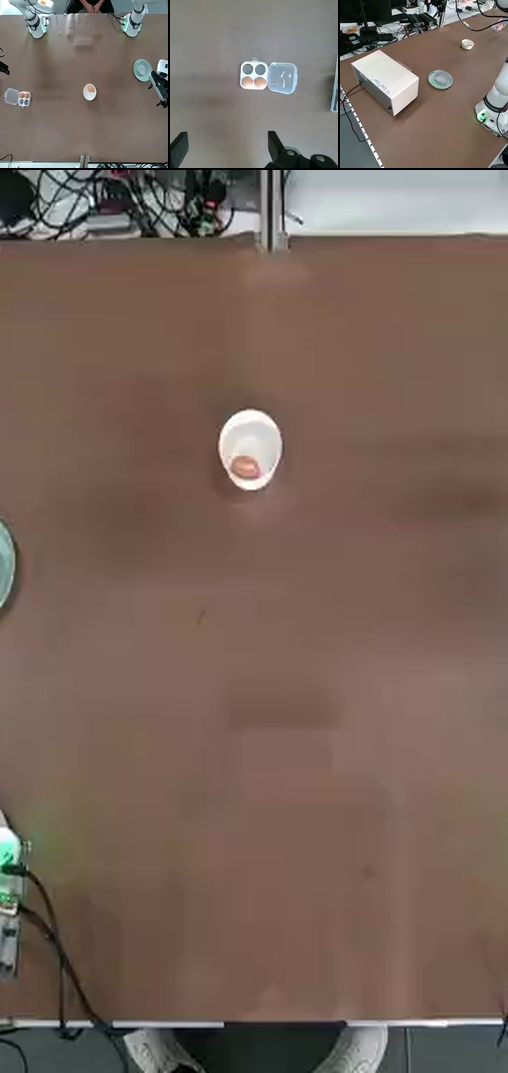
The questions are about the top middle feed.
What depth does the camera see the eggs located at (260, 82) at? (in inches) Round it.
20 inches
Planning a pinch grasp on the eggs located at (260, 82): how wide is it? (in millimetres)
43 millimetres
